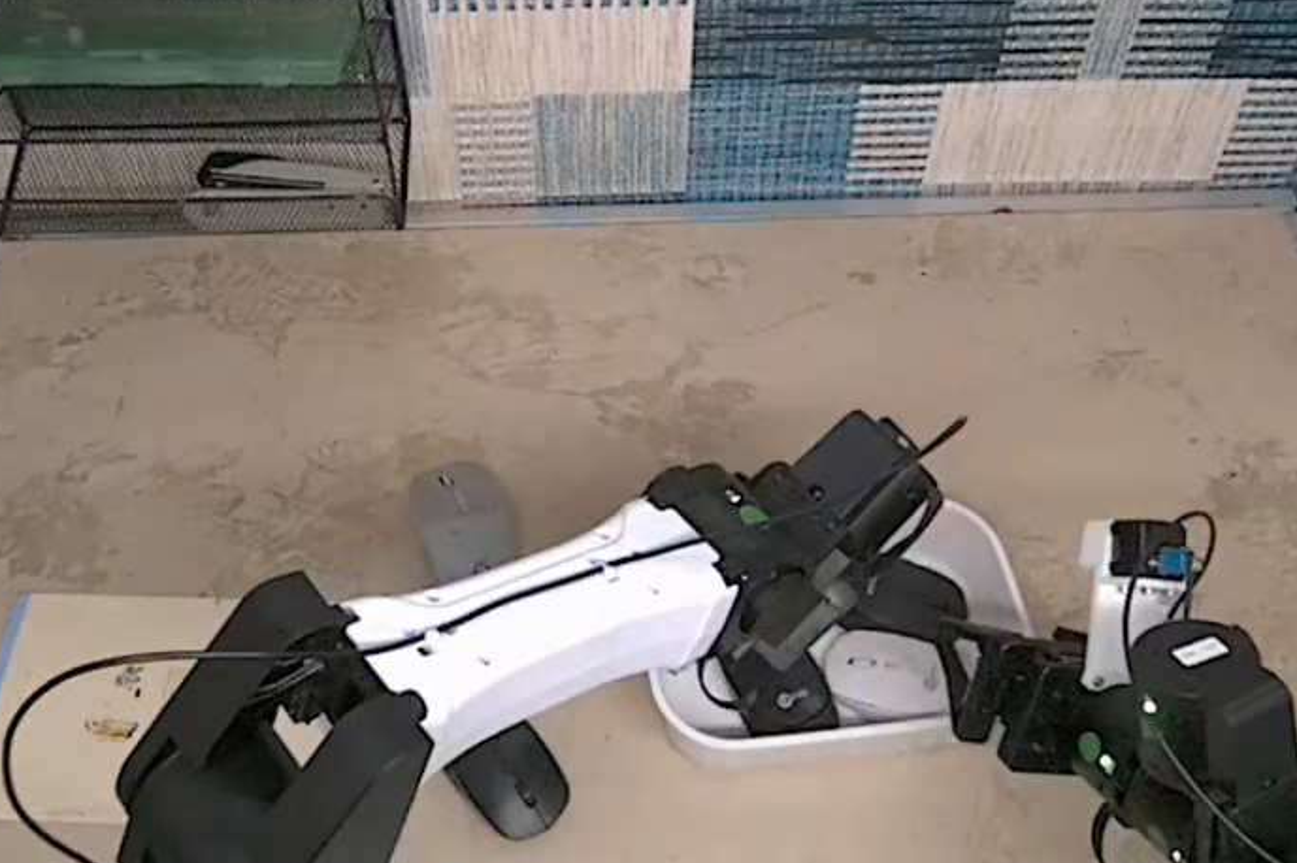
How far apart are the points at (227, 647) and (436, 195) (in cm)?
75.9
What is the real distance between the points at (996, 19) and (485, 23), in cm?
40.4
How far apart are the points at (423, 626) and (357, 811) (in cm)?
7.5
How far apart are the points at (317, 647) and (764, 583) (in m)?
0.21
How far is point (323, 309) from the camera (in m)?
1.17
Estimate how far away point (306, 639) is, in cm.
52.4
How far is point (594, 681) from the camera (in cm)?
59.2
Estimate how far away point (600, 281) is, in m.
1.19
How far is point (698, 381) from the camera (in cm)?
111.5
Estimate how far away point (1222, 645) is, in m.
0.66
